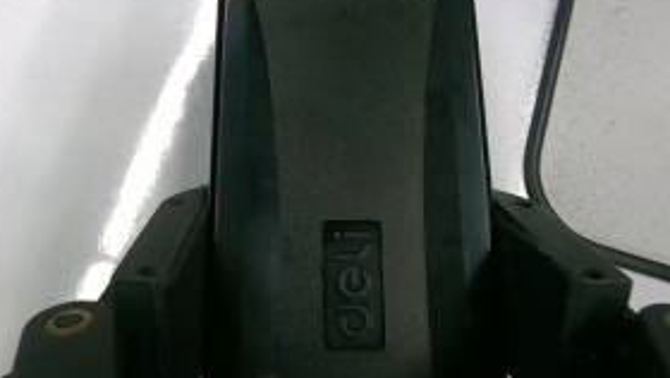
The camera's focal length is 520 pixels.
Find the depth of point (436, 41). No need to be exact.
3 in.
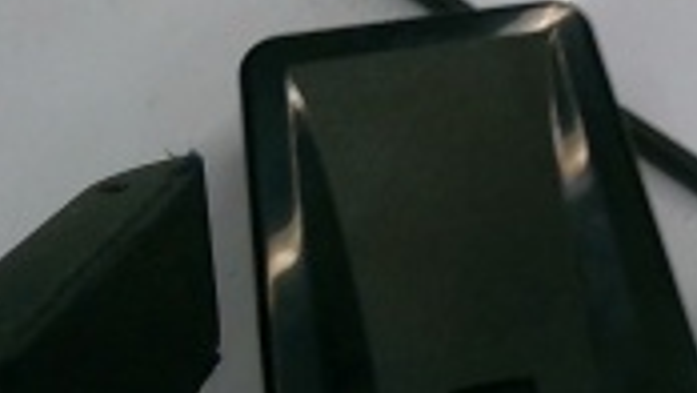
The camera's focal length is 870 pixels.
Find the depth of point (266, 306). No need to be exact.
4 in.
